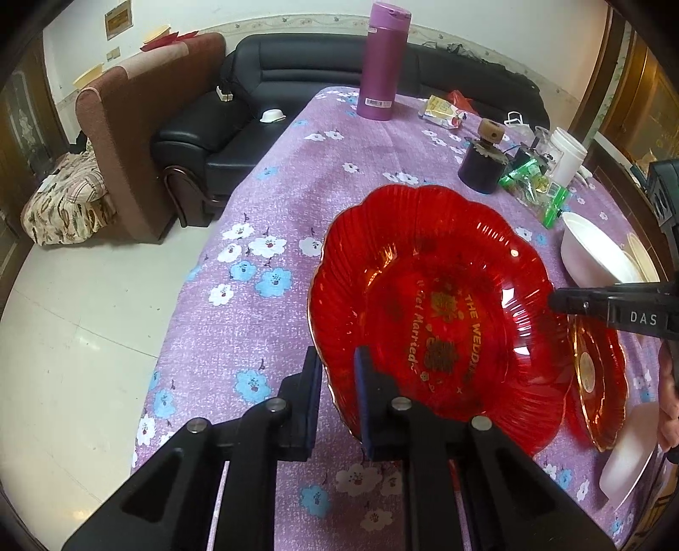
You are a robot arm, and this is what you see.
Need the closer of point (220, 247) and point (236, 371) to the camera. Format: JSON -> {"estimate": "point (236, 371)"}
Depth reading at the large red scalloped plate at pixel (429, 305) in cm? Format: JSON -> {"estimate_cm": 17.3}
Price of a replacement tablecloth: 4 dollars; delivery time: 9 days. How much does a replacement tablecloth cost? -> 4 dollars
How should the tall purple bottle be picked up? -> Grip it firmly around the middle of its body and keep it upright while lifting.
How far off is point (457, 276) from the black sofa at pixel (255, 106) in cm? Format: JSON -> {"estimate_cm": 137.3}
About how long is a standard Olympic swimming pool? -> An Olympic swimming pool is 50 metres long.
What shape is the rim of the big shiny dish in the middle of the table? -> It is roughly round with a wavy, petal-like edge.
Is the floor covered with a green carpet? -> No, it isn't.
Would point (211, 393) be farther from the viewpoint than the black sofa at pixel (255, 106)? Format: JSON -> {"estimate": false}
